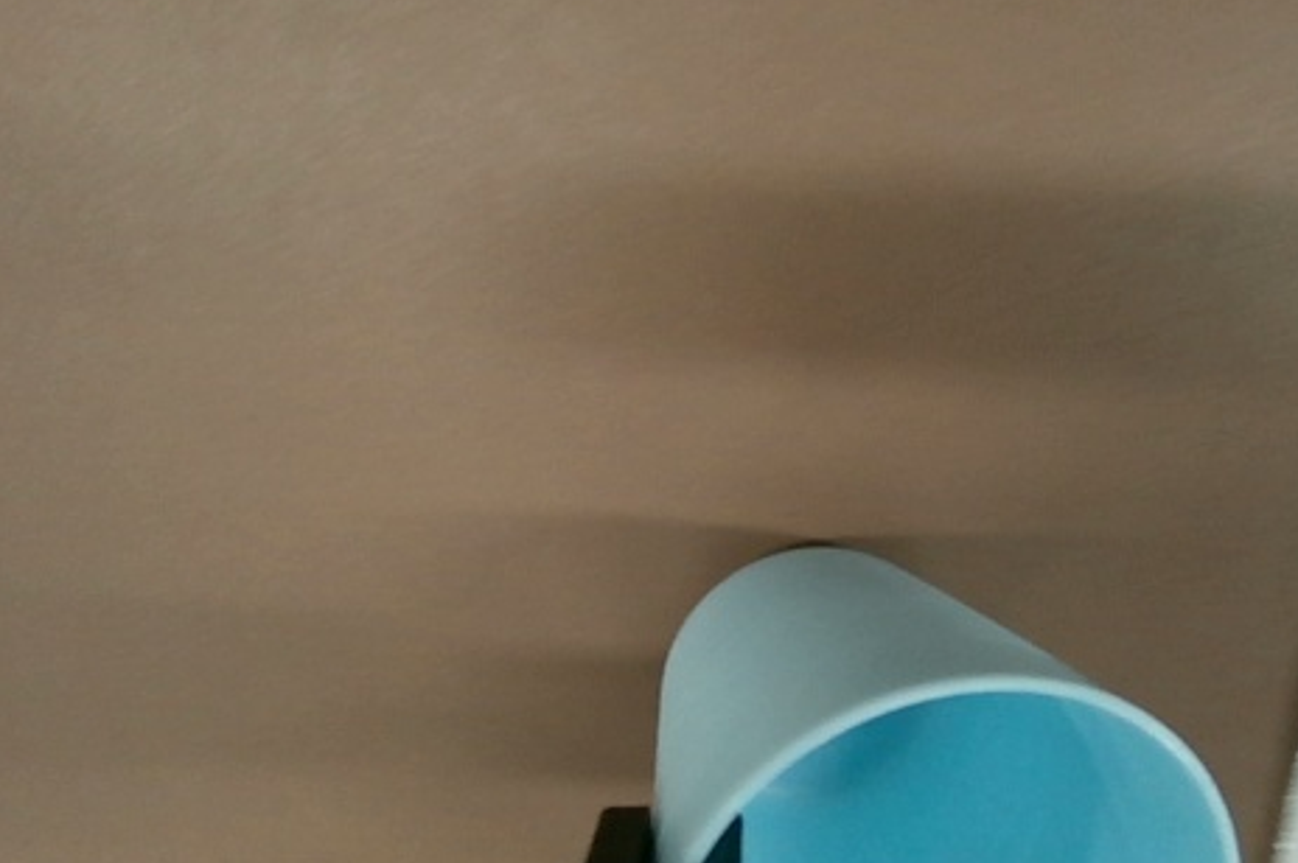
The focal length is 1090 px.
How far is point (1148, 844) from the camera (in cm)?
16.1
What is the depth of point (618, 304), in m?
0.194
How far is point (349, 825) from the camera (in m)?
0.220
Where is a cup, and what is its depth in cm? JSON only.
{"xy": [937, 794], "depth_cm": 21.0}
